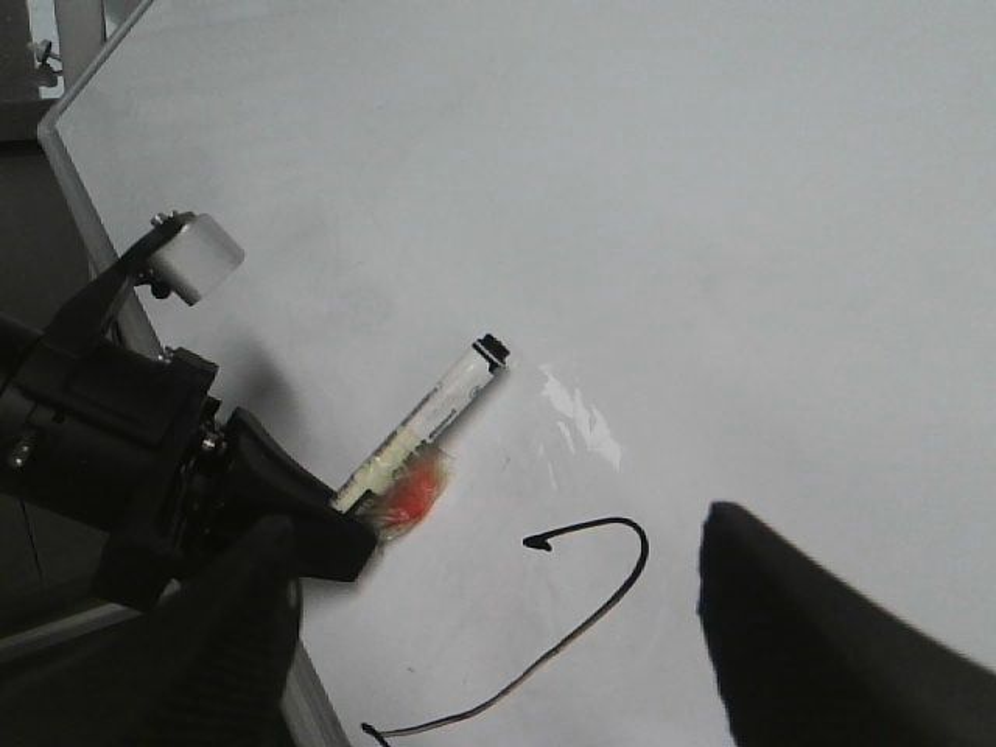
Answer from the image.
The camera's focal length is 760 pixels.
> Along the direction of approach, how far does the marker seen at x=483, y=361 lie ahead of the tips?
206 mm
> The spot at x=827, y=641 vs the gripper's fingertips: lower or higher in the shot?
lower
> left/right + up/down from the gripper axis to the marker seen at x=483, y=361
left: 7 mm / down: 45 mm
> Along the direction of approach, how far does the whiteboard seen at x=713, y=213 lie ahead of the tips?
202 mm
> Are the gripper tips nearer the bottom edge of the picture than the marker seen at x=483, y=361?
yes
